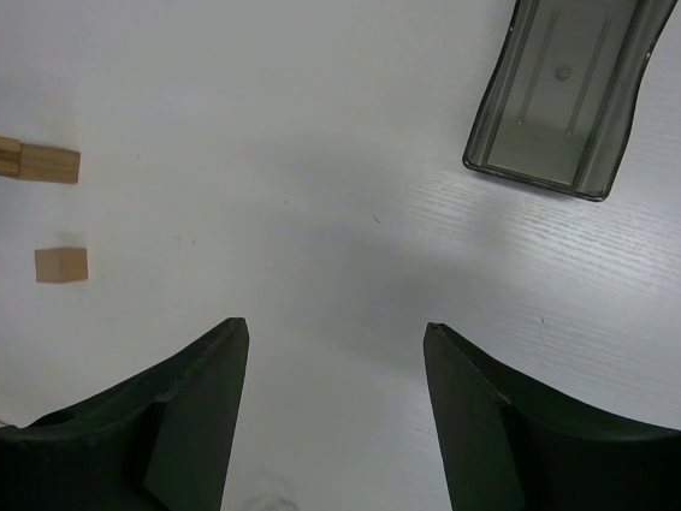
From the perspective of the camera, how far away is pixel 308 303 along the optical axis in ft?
1.240

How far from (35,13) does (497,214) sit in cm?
44.7

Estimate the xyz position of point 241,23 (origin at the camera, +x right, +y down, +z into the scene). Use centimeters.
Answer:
(-7.9, -18.4, 37.6)

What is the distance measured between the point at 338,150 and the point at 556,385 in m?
0.231

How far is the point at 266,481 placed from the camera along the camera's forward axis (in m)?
0.402

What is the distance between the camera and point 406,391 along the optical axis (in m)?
0.360

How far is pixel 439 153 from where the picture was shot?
33.9cm

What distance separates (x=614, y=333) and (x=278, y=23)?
332 millimetres

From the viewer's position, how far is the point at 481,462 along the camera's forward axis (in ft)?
0.286

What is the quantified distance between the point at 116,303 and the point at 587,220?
397mm

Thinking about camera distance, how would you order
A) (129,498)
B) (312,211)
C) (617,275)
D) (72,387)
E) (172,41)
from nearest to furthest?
(129,498), (617,275), (312,211), (172,41), (72,387)

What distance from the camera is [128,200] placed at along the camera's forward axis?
421 mm

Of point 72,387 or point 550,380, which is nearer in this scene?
point 550,380

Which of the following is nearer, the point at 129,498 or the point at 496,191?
the point at 129,498

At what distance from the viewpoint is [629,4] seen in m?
0.298

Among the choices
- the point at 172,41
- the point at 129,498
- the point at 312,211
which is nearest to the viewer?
the point at 129,498

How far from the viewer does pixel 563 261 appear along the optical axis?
0.321 metres

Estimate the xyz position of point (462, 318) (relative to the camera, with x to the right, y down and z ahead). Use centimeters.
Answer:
(8.9, 4.6, 34.4)

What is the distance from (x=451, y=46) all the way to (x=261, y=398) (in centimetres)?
31.1

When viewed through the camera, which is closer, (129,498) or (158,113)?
(129,498)

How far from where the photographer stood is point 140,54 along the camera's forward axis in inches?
15.97

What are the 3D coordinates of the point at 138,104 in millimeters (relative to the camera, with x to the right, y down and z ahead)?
(-175, -131, 410)

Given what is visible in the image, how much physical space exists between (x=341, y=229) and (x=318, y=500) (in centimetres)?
22.8
